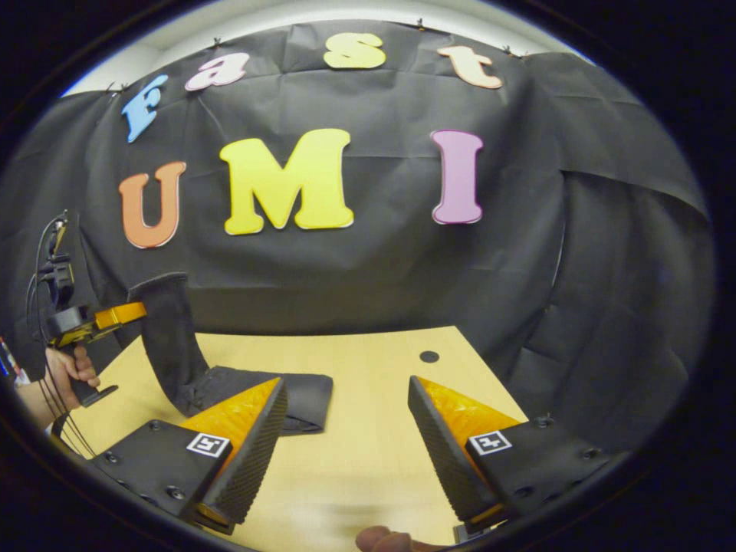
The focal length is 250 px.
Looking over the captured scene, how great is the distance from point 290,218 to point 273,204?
0.064 metres

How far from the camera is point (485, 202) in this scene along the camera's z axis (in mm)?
615

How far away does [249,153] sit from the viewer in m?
0.506

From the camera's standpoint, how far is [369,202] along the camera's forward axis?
1.914 feet

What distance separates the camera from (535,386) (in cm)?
76.2

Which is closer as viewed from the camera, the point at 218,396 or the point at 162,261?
the point at 218,396

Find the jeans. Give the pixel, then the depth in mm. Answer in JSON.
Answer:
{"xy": [176, 345], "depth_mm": 361}

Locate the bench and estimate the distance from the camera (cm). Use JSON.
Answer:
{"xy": [360, 452], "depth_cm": 32.3}

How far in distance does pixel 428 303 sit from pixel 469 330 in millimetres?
204

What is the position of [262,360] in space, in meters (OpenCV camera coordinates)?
(-0.277, 0.256, 0.573)

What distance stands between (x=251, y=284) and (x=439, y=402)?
636mm

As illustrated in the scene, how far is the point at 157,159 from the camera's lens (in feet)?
1.494

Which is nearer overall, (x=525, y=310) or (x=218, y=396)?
(x=218, y=396)

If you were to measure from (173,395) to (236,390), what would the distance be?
152mm

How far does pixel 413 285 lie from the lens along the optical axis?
0.693m

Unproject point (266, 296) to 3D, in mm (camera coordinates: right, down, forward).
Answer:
(-286, 65, 649)

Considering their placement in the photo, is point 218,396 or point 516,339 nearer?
point 218,396

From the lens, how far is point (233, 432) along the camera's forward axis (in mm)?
70

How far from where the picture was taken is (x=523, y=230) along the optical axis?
0.656m
